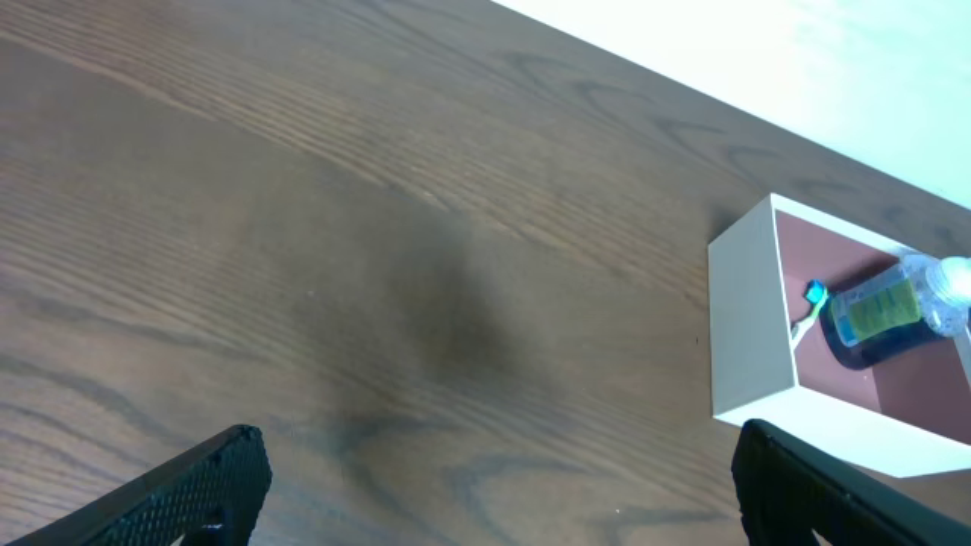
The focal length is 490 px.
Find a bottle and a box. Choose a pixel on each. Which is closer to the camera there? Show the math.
Bottle: pixel (898, 311), depth ~ 43.6 cm
Box: pixel (797, 395), depth ~ 35.5 cm
Comparison: 35.5 < 43.6
Closer to the camera: box
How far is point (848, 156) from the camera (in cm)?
66.8
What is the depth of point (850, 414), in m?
0.364
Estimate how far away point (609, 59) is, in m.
0.628
